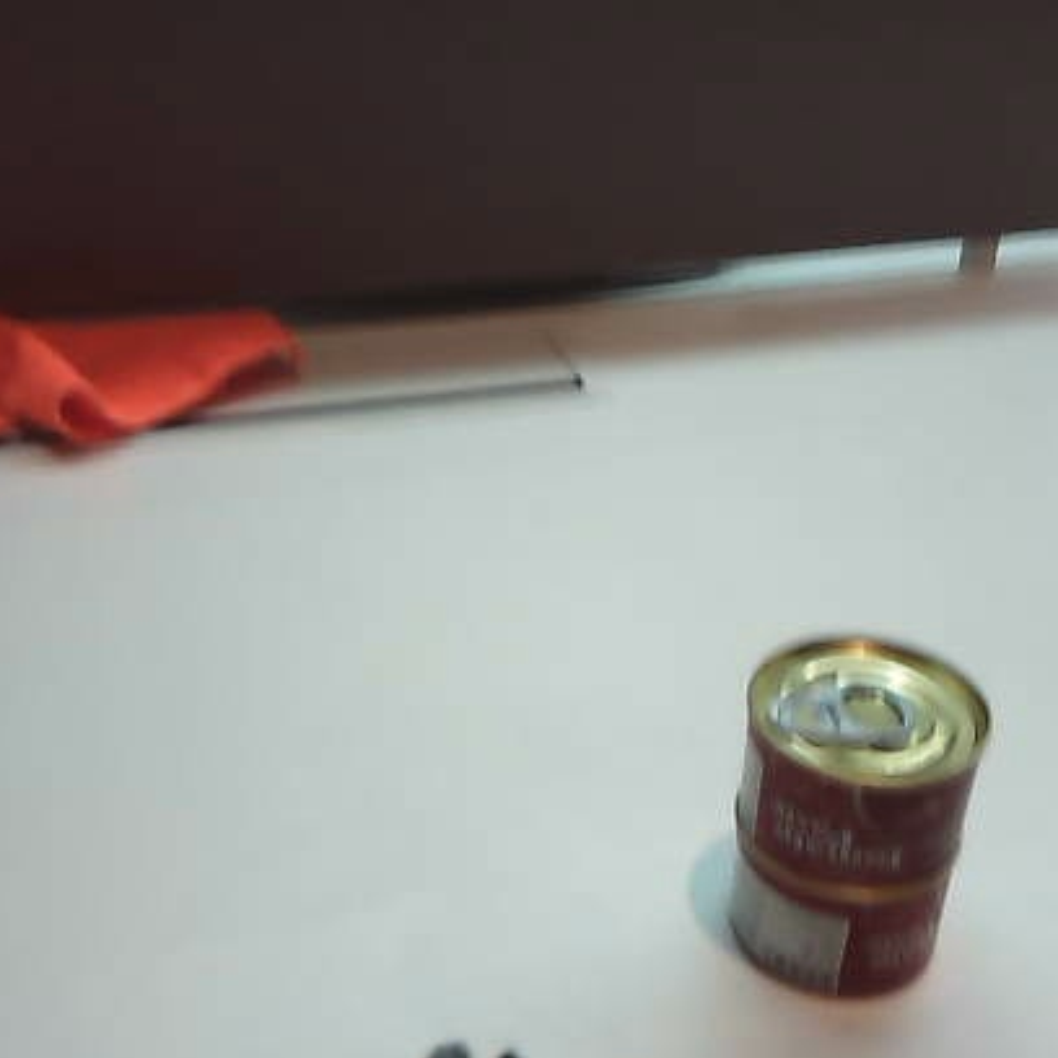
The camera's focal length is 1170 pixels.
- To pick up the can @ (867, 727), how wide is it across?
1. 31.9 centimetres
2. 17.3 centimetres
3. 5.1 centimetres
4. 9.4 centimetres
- 3. 5.1 centimetres
